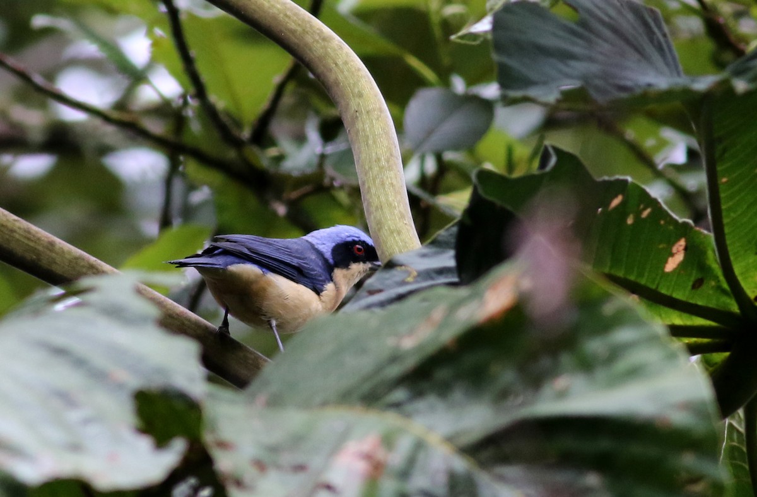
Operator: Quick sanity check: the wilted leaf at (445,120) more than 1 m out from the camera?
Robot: No.
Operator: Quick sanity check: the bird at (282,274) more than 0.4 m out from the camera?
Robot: Yes.
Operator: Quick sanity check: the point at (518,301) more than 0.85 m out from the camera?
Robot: No.
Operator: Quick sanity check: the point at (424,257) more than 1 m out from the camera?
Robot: No.
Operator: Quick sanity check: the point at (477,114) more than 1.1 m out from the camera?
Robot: No.
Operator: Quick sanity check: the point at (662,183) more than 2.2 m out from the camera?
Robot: No.
